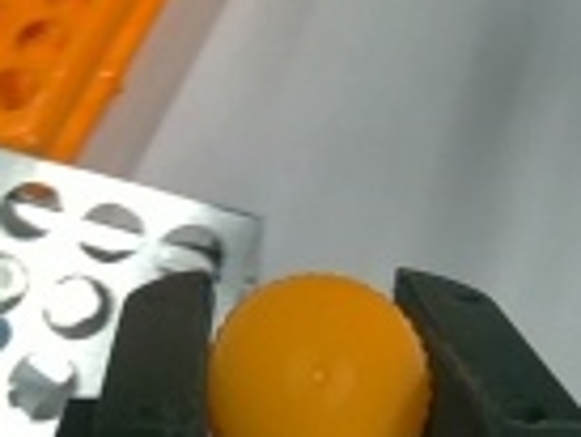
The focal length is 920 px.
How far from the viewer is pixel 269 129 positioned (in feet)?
1.17

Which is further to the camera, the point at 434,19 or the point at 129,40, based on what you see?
the point at 434,19

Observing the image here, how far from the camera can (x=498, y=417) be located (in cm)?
7.5

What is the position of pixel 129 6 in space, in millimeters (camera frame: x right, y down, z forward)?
(-58, -76, 334)

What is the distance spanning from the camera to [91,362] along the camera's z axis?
0.23 meters

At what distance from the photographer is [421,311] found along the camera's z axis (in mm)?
96

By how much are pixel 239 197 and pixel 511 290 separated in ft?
0.34

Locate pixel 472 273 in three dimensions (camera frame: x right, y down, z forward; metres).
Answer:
(0.064, 0.020, 0.331)

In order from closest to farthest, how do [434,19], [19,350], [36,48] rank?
[19,350] < [36,48] < [434,19]

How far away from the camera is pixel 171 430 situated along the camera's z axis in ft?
0.24

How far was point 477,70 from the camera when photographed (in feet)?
1.22

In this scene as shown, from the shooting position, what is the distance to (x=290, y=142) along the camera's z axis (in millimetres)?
353

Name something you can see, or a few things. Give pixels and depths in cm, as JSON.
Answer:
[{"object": "orange cap", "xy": [320, 392], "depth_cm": 8.2}]

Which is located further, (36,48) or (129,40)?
(129,40)

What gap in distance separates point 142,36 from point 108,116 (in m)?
0.03

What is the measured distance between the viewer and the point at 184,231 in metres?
0.25

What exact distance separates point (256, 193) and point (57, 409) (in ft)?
0.45

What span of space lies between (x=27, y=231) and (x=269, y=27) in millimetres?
165
